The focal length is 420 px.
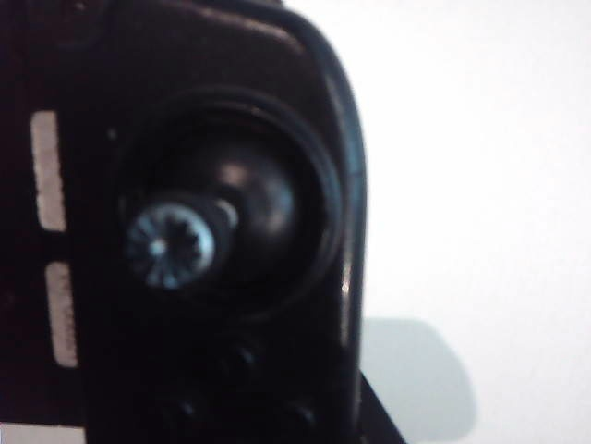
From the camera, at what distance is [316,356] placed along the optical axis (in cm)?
6.2

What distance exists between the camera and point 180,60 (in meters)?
0.06

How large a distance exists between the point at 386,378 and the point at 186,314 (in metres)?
0.07

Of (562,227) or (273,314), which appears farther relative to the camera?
(562,227)

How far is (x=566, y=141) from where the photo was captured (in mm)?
94

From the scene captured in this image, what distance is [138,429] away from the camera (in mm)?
65

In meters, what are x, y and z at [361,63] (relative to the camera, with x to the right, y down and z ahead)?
(0.014, -0.035, 0.094)

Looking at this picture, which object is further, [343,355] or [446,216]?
[446,216]

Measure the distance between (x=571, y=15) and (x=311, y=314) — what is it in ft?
0.27

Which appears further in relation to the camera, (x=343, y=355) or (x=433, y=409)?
(x=433, y=409)

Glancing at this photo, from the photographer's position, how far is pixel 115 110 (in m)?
0.06

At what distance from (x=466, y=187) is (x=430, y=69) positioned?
2.8 centimetres

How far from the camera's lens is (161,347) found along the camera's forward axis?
2.42 inches

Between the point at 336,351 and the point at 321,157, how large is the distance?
28 mm

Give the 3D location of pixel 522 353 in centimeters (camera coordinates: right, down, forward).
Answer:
(5.8, 3.5, 11.1)

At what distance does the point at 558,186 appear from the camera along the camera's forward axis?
9.8 cm

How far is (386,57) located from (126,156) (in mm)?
62

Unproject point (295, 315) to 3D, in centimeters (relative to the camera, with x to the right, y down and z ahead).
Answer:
(-0.1, 1.4, 6.0)

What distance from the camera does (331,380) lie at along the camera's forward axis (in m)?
0.06

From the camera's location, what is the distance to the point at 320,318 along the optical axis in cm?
6.0

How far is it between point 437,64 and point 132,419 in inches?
3.53
